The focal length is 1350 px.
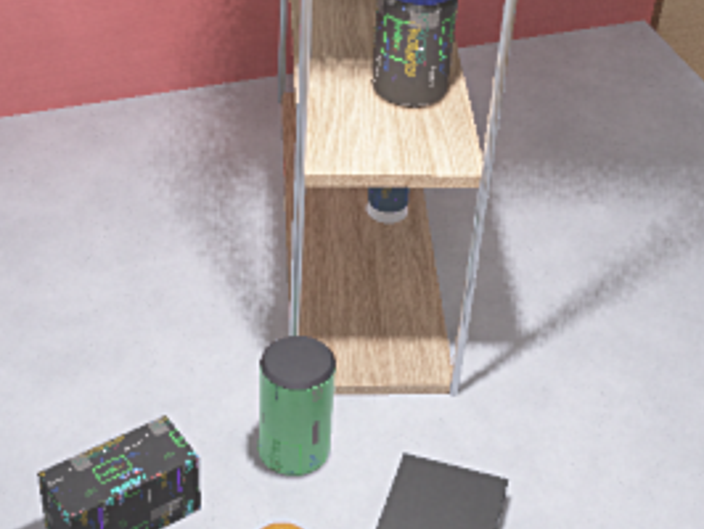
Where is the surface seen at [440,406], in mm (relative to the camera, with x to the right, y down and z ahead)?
(88, 139, 1328)

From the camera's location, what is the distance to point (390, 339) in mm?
1375

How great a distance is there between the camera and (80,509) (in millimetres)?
1129

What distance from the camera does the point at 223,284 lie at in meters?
1.45

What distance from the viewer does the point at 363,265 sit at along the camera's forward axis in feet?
4.79

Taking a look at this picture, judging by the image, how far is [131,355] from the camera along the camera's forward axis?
1361mm

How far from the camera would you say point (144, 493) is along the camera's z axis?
45.66 inches

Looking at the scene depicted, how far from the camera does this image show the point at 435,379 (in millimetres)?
1336

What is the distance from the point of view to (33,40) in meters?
1.59

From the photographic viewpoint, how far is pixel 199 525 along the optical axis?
121.0 centimetres
